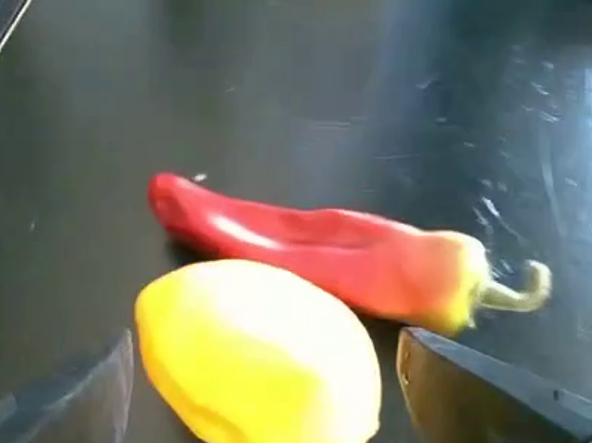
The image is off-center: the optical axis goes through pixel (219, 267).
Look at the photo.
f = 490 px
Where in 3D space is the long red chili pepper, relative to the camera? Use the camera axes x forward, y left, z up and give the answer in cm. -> [16.0, -3.8, 0.3]
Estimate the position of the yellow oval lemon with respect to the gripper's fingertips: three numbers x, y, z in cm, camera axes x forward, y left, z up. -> [1.8, 0.1, -0.7]
